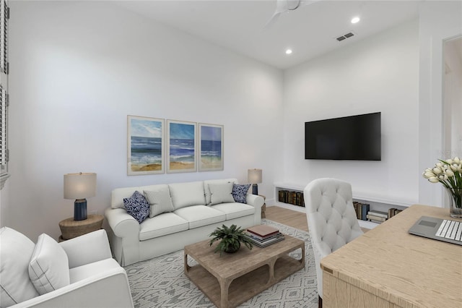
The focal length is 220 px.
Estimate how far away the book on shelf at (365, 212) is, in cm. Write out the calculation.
Endpoints: (365, 203), (365, 220)
Real size ~ 30.1 cm
Size in the image = 220 - 203 = 17 px
Depth = focal length * real size / size in the image = 220 * 30.1 / 17 = 389.5 cm
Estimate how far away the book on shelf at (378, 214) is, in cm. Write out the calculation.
Endpoints: (368, 212), (387, 215)
Real size ~ 34.1 cm
Size in the image = sqrt((387 - 368)**2 + (215 - 212)**2) = 19 px
Depth = focal length * real size / size in the image = 220 * 34.1 / 19 = 394.8 cm
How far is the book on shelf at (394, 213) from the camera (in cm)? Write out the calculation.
Endpoints: (388, 218), (402, 209)
Real size ~ 27.7 cm
Size in the image = sqrt((402 - 388)**2 + (218 - 209)**2) = 17 px
Depth = focal length * real size / size in the image = 220 * 27.7 / 17 = 358.5 cm
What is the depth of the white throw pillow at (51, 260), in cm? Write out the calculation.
Endpoints: (43, 233), (43, 294)
Real size ~ 33.9 cm
Size in the image = 294 - 233 = 61 px
Depth = focal length * real size / size in the image = 220 * 33.9 / 61 = 122.3 cm
